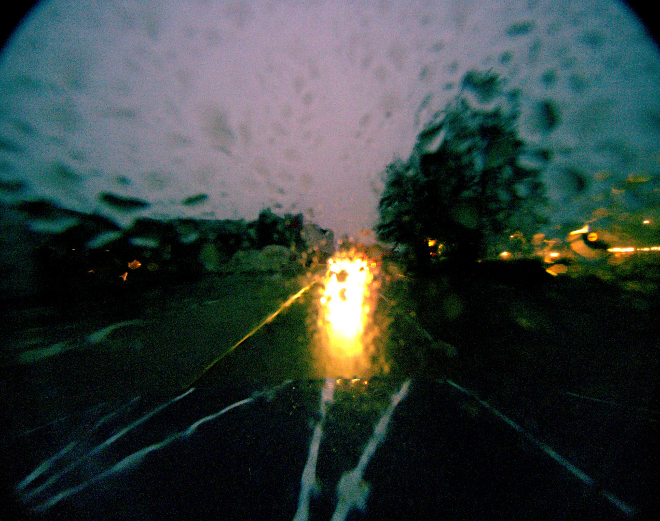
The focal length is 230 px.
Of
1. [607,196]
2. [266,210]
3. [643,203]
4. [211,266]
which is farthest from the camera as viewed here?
[266,210]

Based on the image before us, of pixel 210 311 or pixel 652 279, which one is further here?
pixel 652 279

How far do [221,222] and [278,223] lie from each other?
11410mm

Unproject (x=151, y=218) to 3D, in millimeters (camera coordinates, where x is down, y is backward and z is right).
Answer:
(-7310, -37864, -29356)

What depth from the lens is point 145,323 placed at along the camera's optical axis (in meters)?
6.07

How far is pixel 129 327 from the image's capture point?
18.8ft

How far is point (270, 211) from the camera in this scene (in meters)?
37.4

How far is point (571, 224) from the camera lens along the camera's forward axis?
20487 millimetres

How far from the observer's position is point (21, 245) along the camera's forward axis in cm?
914

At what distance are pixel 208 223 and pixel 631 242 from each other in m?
48.0

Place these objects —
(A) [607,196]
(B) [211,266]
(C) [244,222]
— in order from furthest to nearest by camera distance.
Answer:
(C) [244,222] > (B) [211,266] > (A) [607,196]

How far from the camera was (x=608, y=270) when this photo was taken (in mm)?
14803

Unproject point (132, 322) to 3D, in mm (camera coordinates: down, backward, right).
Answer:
(1583, -6135, -5276)

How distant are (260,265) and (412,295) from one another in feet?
77.5

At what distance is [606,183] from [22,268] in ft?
122

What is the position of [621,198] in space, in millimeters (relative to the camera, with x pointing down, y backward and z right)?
(-4872, -17452, 21838)

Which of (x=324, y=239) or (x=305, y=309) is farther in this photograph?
(x=324, y=239)

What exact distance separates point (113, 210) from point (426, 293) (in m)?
39.2

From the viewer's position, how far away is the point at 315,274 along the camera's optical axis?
2654 centimetres

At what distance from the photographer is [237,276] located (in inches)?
968

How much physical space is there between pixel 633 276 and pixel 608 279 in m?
1.58

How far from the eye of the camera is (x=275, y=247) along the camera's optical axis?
33865mm

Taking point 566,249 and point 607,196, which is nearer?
point 607,196
